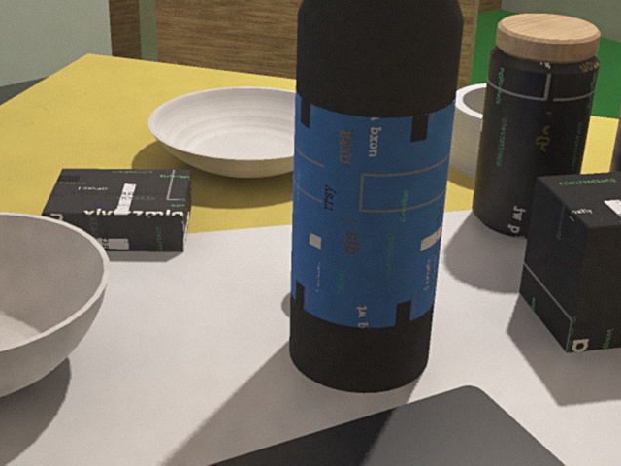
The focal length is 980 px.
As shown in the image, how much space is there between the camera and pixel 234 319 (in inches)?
22.11

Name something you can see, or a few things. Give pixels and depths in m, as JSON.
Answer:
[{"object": "box", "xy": [125, 207], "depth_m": 0.623}, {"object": "jar", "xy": [533, 114], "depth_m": 0.616}, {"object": "bowl", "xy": [230, 130], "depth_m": 0.802}]

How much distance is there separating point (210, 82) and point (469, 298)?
42.4 centimetres

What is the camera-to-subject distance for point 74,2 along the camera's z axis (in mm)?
1560

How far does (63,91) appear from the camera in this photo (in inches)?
35.03

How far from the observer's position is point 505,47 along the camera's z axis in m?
0.616

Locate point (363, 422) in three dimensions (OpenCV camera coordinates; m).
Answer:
(0.025, 0.089, 0.465)

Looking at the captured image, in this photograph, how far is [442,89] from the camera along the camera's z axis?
1.450ft

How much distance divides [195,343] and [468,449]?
0.545 ft

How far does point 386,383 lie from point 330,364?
3.1 cm

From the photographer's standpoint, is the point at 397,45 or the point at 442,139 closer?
the point at 397,45

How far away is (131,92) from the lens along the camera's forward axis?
0.893m

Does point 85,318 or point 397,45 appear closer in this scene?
point 397,45

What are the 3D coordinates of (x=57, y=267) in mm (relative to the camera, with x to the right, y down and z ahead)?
(-142, 19, 548)

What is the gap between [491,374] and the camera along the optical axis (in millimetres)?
523

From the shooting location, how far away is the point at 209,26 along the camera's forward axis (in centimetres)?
214.0

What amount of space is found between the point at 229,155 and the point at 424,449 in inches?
14.47

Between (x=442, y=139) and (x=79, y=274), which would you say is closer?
(x=442, y=139)
